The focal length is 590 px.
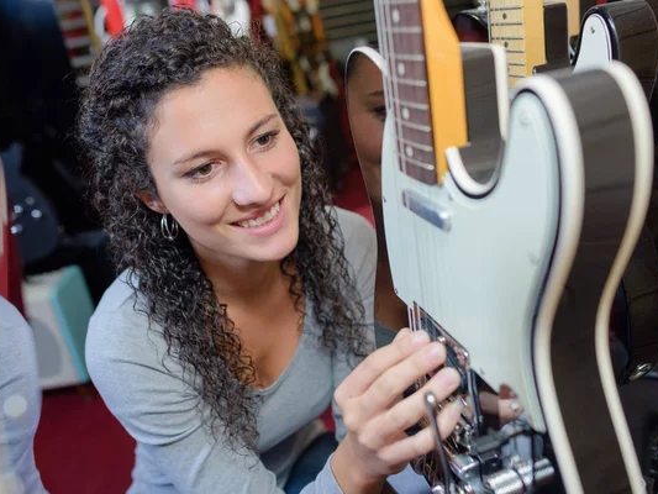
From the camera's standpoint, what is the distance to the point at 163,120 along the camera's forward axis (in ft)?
2.22

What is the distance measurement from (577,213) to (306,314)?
0.60 metres

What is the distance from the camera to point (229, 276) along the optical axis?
0.86 meters

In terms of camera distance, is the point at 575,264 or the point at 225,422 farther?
the point at 225,422

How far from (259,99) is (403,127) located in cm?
24

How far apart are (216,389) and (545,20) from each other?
601 mm

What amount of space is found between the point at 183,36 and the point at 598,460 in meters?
0.62

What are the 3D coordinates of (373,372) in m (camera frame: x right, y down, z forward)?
(0.04, 0.12, 0.55)

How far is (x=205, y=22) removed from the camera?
757mm

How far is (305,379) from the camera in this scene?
36.1 inches

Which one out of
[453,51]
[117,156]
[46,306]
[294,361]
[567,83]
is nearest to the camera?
[567,83]

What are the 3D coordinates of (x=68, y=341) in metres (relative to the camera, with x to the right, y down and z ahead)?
(-0.76, 0.28, 1.74)

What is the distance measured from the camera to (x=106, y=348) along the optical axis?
774 mm

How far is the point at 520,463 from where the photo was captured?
1.57 ft

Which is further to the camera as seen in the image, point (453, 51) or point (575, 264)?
point (453, 51)

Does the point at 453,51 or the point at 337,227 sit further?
the point at 337,227

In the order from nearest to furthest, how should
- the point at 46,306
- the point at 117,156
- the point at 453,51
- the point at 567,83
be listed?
the point at 567,83
the point at 453,51
the point at 117,156
the point at 46,306

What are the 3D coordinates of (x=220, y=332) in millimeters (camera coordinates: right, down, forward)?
(-152, 120, 833)

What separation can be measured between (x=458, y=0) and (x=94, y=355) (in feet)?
8.39

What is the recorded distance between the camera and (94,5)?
2276 mm

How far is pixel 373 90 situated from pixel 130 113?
292mm

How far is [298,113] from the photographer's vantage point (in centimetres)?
88

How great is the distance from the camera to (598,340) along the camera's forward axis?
0.45 metres
